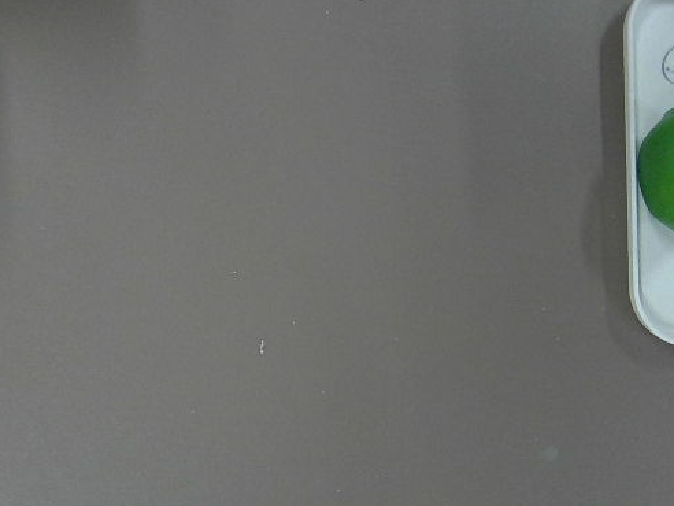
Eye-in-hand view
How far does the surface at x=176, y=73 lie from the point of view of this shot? Around 34.9 centimetres
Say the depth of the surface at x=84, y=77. Around 34.3 centimetres
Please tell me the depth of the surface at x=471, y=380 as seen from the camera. Around 37.1 centimetres
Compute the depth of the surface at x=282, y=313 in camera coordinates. Around 35.7 centimetres
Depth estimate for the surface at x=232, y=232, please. Around 35.3 centimetres
